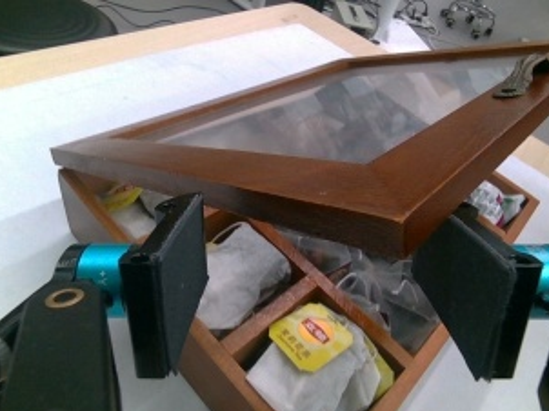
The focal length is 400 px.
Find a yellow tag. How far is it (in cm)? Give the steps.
Position in the image: (309, 333)
Endpoints: (294, 313), (330, 361)
Size in pixels = sqrt((330 - 294)^2 + (361 - 313)^2) = 60 px
Physical size ≈ 2.6 cm
Depth = focal length * physical size / size in pixels = 400 * 2.6 / 60 = 17.3 cm
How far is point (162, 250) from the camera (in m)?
0.07
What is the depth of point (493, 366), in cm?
7.3
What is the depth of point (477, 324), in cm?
7.5
